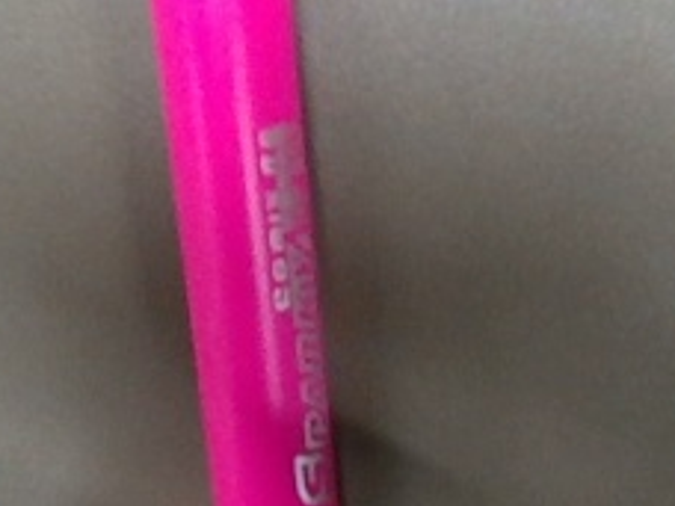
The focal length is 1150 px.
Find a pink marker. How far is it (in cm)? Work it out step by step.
Position in the image: (259, 415)
Opposite edges: (206, 424), (329, 410)
Apparent size = √((329 − 206)² + (424 − 410)²) = 124 px
Physical size ≈ 1.4 cm
Distance = focal length × physical size ÷ apparent size = 1150 × 1.4 ÷ 124 = 13.0 cm
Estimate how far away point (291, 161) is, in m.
0.125
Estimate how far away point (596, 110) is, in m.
0.129
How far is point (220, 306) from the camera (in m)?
0.127
